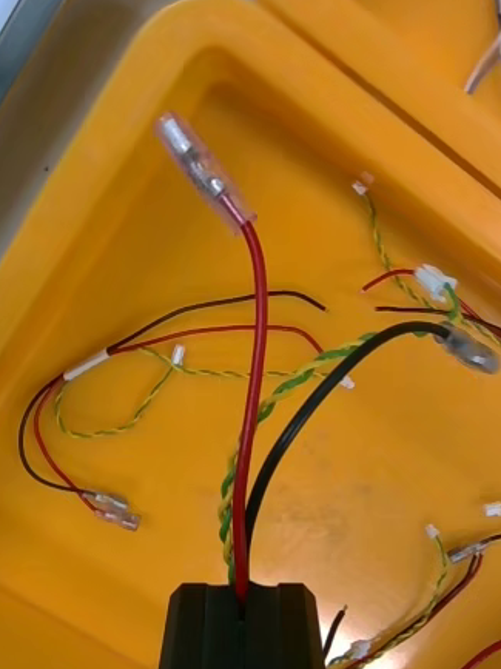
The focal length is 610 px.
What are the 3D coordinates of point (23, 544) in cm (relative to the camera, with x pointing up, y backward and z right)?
(-10.5, -30.7, -11.3)

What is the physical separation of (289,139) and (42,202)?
0.105m

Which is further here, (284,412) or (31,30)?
(284,412)

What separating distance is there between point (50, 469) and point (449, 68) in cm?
24.9

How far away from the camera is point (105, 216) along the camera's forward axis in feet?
0.804

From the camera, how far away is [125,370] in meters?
0.274

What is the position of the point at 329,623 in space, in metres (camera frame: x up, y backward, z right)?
(-0.149, -0.321, 0.041)

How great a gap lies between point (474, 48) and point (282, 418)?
174 mm

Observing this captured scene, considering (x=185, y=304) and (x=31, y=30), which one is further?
(x=185, y=304)

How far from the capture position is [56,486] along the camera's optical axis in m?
0.292

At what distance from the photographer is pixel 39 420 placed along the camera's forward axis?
282mm

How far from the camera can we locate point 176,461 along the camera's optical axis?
290 millimetres

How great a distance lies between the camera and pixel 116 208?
24.8 cm

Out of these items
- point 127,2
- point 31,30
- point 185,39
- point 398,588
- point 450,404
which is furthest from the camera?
point 398,588

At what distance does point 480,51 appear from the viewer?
0.758 ft

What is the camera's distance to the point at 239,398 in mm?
279

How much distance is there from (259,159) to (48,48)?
94 mm

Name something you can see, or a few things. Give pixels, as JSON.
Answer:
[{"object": "black cable", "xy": [335, 376]}, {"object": "red cable", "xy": [261, 324]}]
